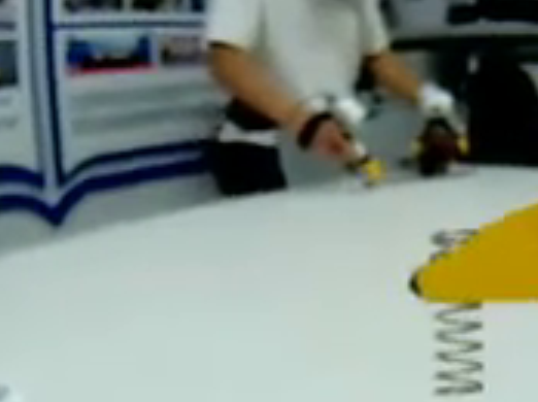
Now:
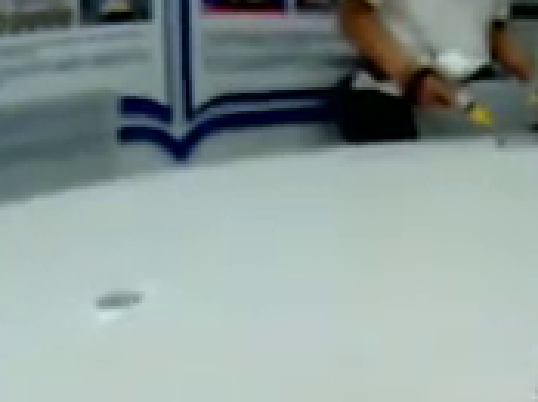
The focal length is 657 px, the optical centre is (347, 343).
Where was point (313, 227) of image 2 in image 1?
[179, 296]
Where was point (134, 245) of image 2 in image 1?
[3, 332]
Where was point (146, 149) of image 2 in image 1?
[21, 218]
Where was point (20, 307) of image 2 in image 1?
out of view
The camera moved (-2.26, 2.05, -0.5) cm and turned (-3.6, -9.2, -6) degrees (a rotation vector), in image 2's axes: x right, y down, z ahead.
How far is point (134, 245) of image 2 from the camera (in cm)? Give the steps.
Match in image 1: (3, 332)
Lens distortion: too large to triangulate
Depth by eye ≈ 65.2 cm
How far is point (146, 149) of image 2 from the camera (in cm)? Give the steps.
Match in image 1: (21, 218)
Lens distortion: too large to triangulate
Depth by eye ≈ 221.9 cm
